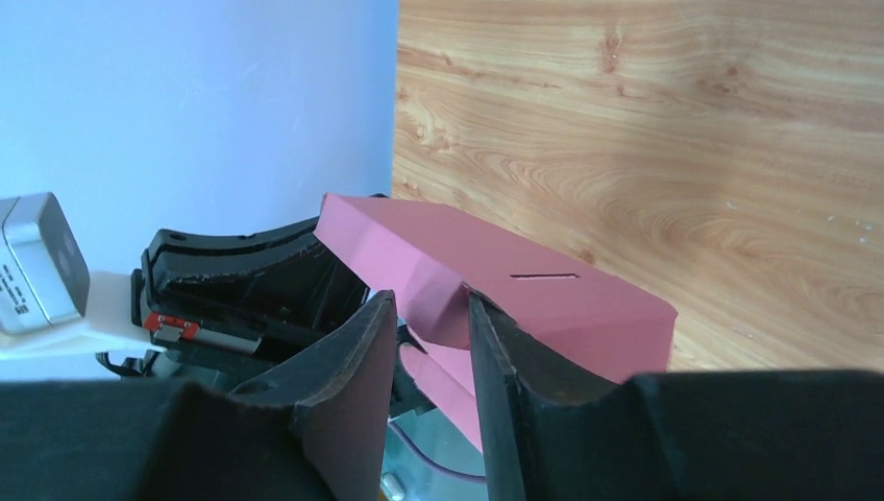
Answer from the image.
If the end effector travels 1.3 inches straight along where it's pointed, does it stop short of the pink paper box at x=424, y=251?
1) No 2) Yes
1
